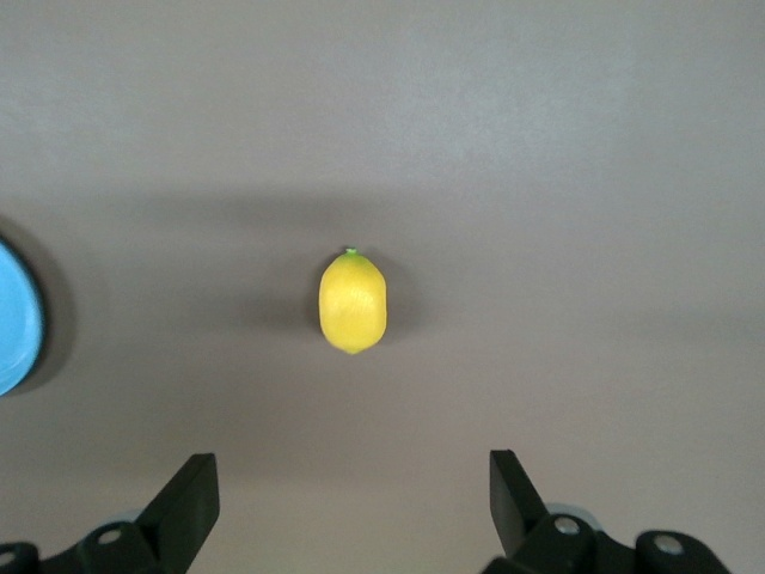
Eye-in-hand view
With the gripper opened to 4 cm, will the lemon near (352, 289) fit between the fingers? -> No.
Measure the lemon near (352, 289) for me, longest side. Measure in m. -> It's about 0.093 m long.
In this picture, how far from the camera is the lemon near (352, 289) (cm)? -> It's about 38.4 cm away.
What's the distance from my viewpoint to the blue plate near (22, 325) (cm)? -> The blue plate near (22, 325) sits about 44.2 cm away.
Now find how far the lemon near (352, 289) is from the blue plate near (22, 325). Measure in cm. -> Somewhere around 33.0 cm.
